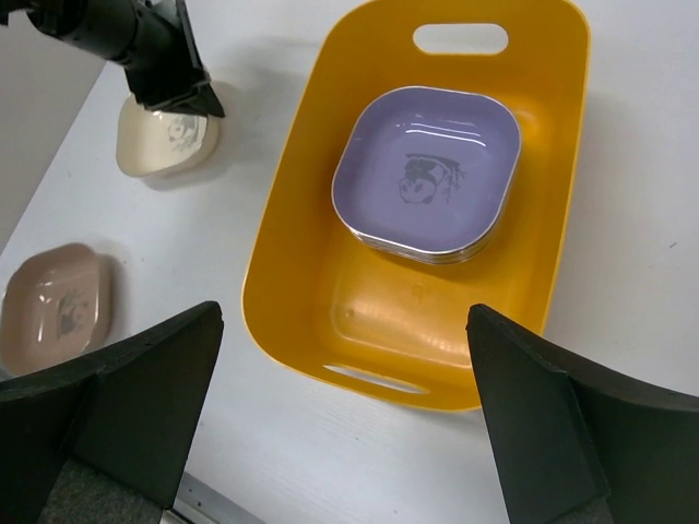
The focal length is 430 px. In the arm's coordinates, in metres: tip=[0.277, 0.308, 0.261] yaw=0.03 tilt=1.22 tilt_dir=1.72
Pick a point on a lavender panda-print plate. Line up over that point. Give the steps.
Lavender panda-print plate: pixel (426, 171)
Spot straight below the gripper: (445, 369)
Offset right in the picture ≈ -0.001 m
Offset up in the picture ≈ 0.170 m
Picture right, in the arm's axes = (cos(yaw), sin(yaw)) = (cos(0.03), sin(0.03)) = (1.000, 0.030)
Picture up, in the arm's axes = (-sin(yaw), cos(yaw)) = (-0.030, 1.000)
Move = offset right × picture right + offset up × picture up = -0.001 × (1.000, 0.030) + 0.170 × (-0.030, 1.000) = (-0.006, 0.170) m
New position = tip + move = (0.277, 0.308) + (-0.006, 0.170) = (0.271, 0.478) m
Distance to move = √((-0.006)² + 0.170²) = 0.170 m
Lined up before moving (within 0.02 m)? 0.170 ≥ 0.02, so no
